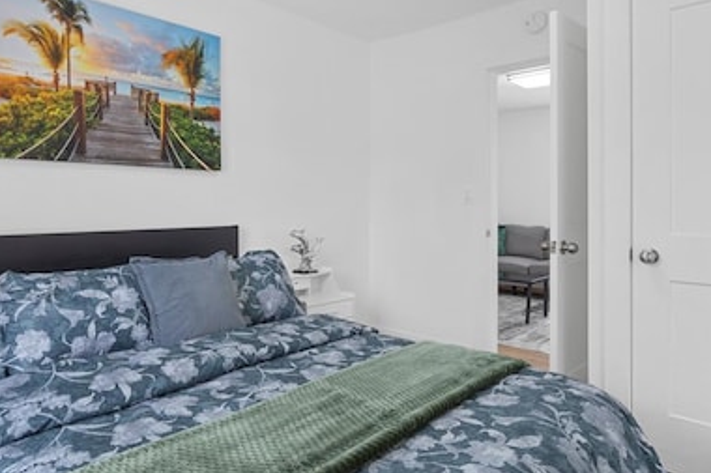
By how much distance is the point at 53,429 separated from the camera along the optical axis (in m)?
1.41

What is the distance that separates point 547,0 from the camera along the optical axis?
3.48 meters

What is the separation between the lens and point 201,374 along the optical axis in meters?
1.79

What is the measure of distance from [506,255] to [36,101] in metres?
5.61

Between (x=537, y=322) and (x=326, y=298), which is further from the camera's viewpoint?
(x=537, y=322)

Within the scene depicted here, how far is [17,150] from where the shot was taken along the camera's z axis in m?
2.43

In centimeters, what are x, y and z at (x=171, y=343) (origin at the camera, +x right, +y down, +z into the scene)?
(-73, 42, 213)

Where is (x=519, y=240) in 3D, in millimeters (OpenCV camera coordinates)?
(1991, 35, 6838)

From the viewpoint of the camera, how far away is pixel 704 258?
2.30m

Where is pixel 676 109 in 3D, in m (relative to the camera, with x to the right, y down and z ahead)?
(1.32, -0.53, 2.33)

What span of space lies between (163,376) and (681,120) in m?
2.24

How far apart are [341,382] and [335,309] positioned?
1.96m

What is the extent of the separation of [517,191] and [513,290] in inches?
65.3

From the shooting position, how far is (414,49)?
4227 mm

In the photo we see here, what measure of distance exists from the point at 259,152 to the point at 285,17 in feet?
3.23

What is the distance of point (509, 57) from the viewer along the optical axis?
3724 millimetres

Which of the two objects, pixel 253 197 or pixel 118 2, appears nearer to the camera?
pixel 118 2

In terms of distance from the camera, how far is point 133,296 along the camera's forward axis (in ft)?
7.13

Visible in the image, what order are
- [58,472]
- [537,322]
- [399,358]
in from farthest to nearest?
[537,322] → [399,358] → [58,472]

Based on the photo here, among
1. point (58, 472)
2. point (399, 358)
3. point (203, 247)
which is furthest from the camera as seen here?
point (203, 247)

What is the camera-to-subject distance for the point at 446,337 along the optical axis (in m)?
4.16

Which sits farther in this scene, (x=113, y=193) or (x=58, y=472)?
(x=113, y=193)

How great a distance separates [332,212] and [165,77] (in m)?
1.63
